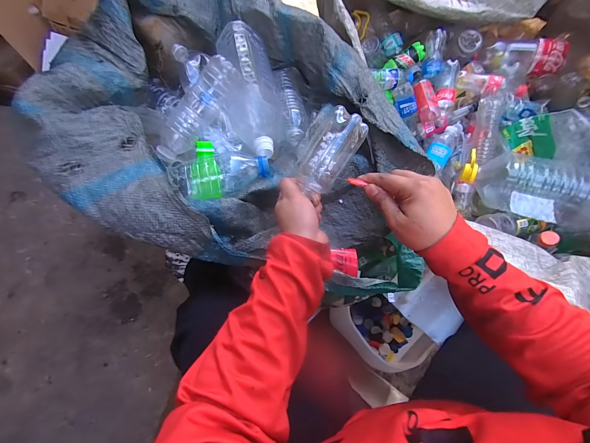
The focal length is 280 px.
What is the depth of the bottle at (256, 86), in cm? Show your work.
Opposite edges: (231, 21), (269, 158)
Actual size ≈ 26.0 cm
Size in pixels = √((269 - 231)² + (158 - 21)²) = 142 px
Distance from the camera = focal length · actual size / size in pixels = 280 · 26.0 / 142 = 51.3 cm
